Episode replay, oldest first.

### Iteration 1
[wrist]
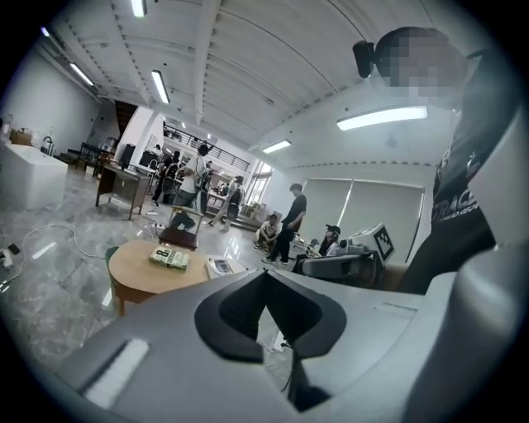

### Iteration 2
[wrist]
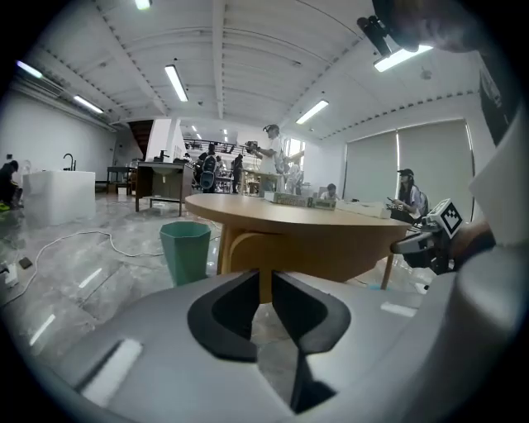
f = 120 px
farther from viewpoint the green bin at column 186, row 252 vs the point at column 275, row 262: The green bin at column 186, row 252.
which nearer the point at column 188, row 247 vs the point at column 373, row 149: The point at column 188, row 247.
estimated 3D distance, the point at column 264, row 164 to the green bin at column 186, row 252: 6.0 ft.
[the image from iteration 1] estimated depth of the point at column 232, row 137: 13.1 ft.
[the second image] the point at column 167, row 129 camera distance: 11.5 ft.
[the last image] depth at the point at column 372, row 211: 1.4 ft.
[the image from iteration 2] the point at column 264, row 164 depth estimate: 6.5 ft.
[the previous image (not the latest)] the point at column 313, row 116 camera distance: 5.9 ft.
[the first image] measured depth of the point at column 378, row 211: 7.4 ft.
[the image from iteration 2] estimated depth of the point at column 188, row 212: 6.3 ft.
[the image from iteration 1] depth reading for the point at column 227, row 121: 10.3 ft.
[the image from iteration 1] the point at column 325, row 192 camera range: 12.1 ft.
